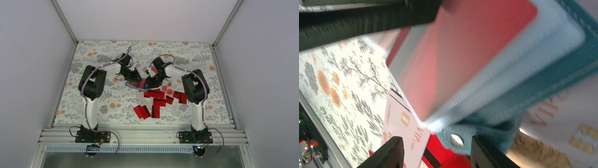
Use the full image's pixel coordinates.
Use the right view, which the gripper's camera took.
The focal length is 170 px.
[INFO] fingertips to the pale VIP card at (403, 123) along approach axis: 1.9 in.
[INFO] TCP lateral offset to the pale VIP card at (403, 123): 1.3 in left.
